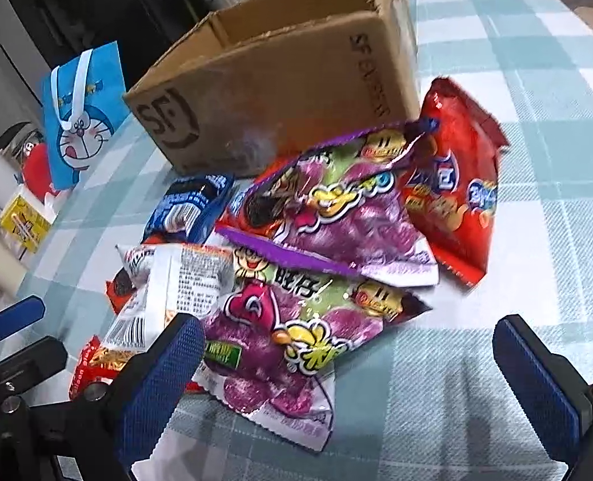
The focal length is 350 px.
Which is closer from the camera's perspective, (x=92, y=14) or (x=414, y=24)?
(x=414, y=24)

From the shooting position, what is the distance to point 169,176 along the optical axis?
364mm

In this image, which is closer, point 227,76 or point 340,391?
point 340,391

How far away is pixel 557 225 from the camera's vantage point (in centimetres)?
15.7

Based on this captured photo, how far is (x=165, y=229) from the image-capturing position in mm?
259

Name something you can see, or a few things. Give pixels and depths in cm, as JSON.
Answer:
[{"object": "box", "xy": [287, 83], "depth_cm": 19.7}, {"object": "red bag", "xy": [459, 180], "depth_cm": 15.1}, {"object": "purple gummy bag", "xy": [287, 351], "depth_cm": 14.5}]

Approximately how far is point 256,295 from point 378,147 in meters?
0.090

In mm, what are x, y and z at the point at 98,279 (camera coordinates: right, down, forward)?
(-202, 41, 315)

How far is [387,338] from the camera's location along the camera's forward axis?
0.550 ft

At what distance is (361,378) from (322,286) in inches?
2.02

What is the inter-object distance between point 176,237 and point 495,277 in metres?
0.215

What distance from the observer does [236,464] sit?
0.518ft

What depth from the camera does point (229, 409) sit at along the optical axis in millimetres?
179

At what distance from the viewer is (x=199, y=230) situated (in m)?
0.256

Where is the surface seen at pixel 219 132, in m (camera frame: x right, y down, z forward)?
(-0.060, -0.080, 0.251)

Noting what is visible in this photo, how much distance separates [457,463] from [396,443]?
30mm

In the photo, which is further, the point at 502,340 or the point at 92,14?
the point at 92,14

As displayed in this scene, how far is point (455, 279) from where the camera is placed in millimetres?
169
